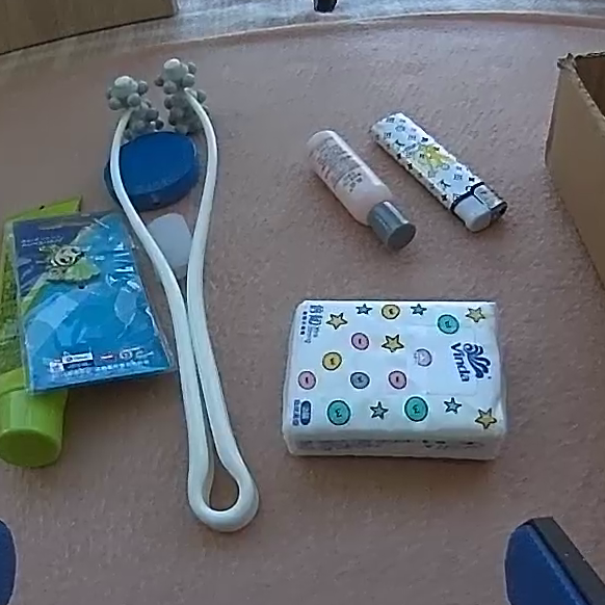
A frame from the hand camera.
Query: After turning this image 90 degrees to the left, is the blue plastic packet at (88,321) in the bottom or top half?
Result: bottom
Query: Is the x-value of the blue plastic packet at (88,321) larger than that of the bottle at (360,190) in the image?
Result: no
